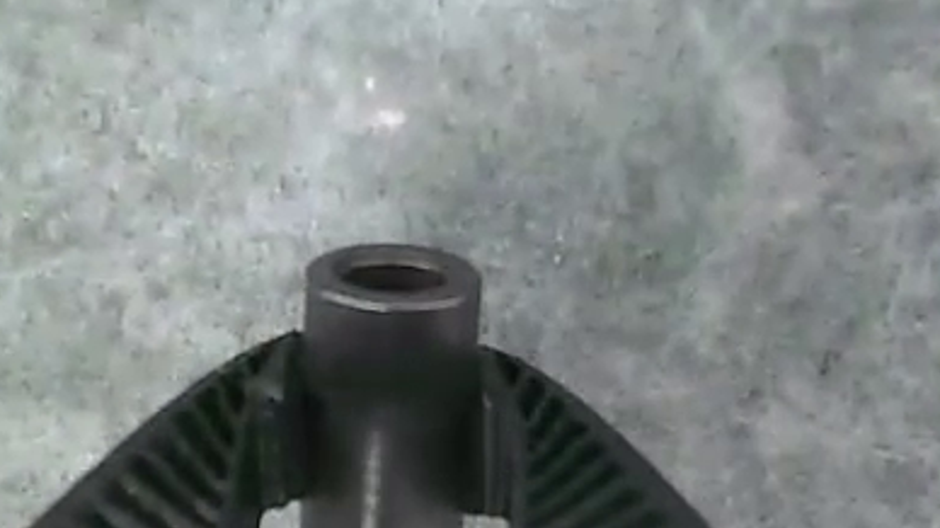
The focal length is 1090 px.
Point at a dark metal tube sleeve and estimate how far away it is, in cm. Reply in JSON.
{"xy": [388, 349], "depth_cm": 11.4}
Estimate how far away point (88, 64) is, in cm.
14.8
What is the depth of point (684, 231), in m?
0.147
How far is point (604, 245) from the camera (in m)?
0.147
